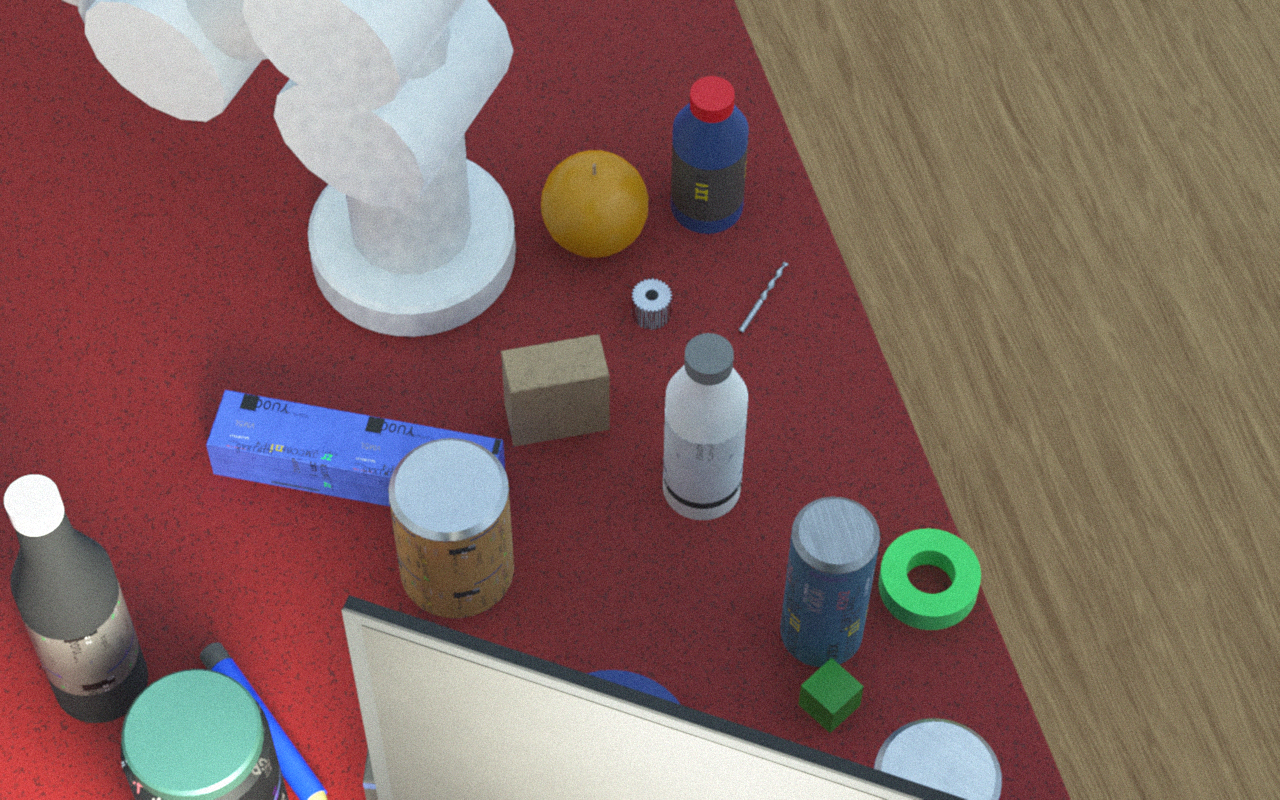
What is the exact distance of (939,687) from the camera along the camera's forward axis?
64.55 inches

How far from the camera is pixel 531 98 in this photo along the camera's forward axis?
74.51 inches

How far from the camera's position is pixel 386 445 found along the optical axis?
1686 mm

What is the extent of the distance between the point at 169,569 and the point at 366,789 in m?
0.328

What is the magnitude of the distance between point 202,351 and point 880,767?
577mm

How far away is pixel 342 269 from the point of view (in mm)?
1767

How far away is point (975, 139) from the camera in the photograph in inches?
119.61

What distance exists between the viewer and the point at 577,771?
46.76 inches

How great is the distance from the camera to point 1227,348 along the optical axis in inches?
113.50

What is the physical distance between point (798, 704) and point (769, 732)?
1.06 inches

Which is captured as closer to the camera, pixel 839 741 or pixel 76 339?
pixel 839 741

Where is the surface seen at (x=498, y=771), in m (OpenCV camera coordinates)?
(-0.067, 0.176, 1.221)

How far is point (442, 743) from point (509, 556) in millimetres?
432

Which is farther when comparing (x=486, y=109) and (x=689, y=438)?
(x=486, y=109)

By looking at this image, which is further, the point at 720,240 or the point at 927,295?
the point at 927,295

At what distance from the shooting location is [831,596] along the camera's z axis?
1.560 metres

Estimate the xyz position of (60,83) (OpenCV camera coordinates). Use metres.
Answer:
(-0.427, -0.233, 1.896)
